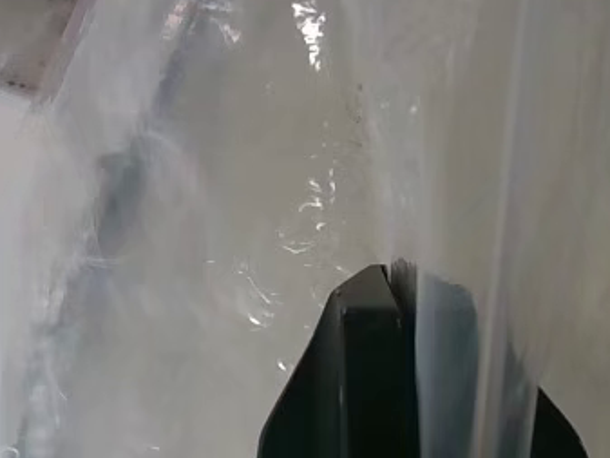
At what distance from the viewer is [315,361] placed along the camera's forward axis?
7.3 centimetres

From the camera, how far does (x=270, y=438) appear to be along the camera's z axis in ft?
0.247

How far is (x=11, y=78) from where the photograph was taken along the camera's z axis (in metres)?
0.566

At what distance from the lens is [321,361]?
7.2 cm
